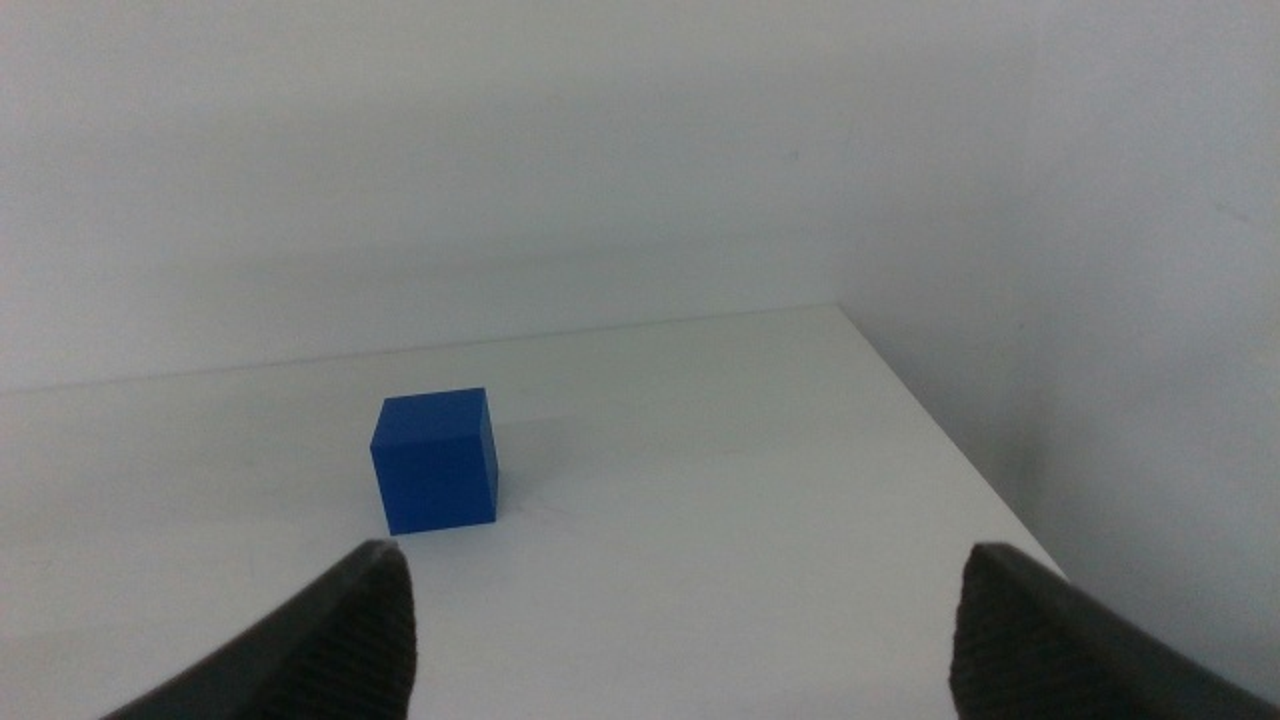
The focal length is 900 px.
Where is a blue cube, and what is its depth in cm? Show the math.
Pixel: (435, 459)
Edge pixels: (426, 395), (442, 528)
Span in pixels = sqrt((442 - 426)**2 + (528 - 395)**2) = 134 px
Physical span ~ 6.8 cm
Depth = focal length * physical span / span in pixels = 900 * 6.8 / 134 = 45.7 cm
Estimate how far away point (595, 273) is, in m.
0.656
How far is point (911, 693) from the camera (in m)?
0.334
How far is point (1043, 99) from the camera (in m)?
0.617
